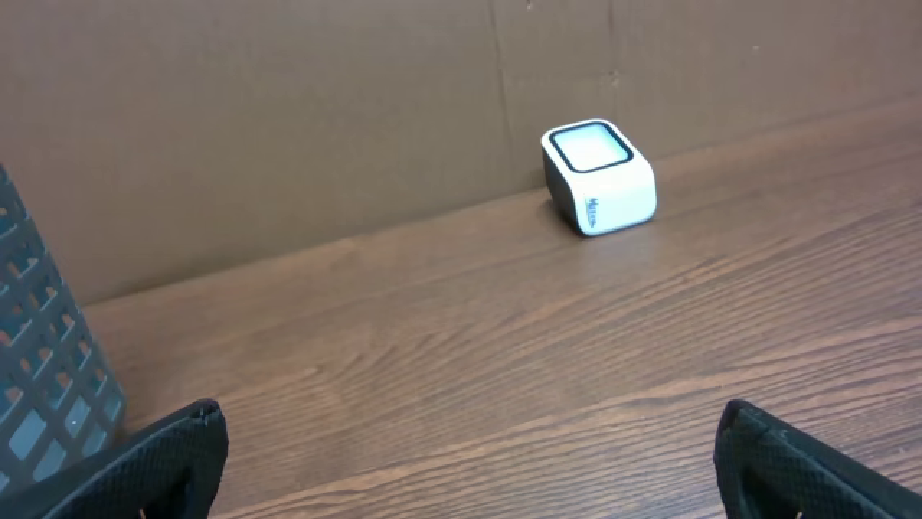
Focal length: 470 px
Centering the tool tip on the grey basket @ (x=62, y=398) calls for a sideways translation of 0.242 metres left.
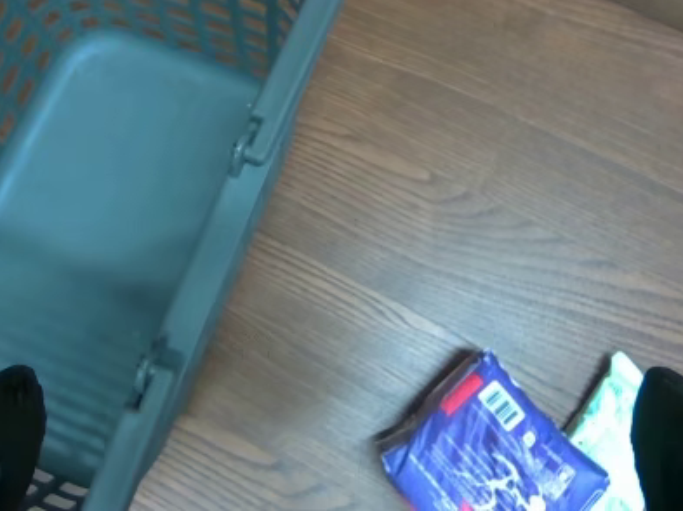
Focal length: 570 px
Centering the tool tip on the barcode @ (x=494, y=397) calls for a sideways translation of 0.125 metres right.
